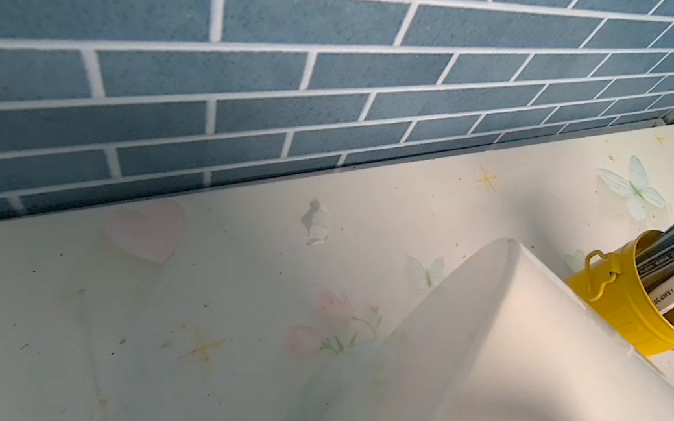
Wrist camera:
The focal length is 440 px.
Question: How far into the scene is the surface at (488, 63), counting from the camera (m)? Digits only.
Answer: 0.376

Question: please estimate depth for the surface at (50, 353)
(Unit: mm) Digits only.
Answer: 304

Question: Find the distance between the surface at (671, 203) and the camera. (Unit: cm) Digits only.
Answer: 55.5

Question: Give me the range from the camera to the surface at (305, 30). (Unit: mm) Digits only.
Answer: 286

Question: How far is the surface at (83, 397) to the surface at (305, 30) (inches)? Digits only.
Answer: 9.9

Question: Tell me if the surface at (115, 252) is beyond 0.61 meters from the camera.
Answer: no

